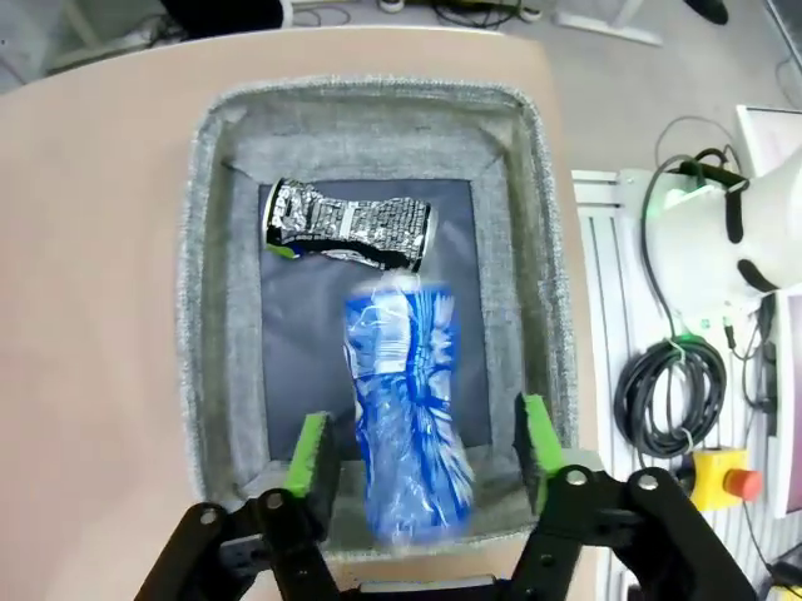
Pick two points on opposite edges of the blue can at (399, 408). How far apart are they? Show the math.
True size: about 4.1 cm
Edges: (357, 412), (449, 404)
Apparent size = sqrt((449 - 357)^2 + (412 - 404)^2) = 92 px
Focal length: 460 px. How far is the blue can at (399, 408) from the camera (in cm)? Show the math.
Depth = focal length * true size / apparent size = 460 * 4.1 / 92 = 20.5 cm
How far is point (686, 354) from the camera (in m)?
0.462
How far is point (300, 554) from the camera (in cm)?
8.3
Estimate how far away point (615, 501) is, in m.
0.090
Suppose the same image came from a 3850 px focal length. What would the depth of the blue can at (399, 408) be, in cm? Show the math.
Depth = focal length * true size / apparent size = 3850 * 4.1 / 92 = 171.6 cm
